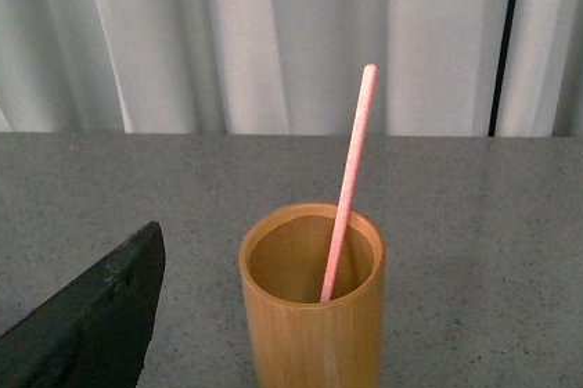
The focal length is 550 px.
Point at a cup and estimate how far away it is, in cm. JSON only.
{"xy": [315, 351], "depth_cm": 28.8}
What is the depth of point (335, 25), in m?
0.600
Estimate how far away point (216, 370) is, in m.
0.383
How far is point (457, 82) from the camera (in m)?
0.613
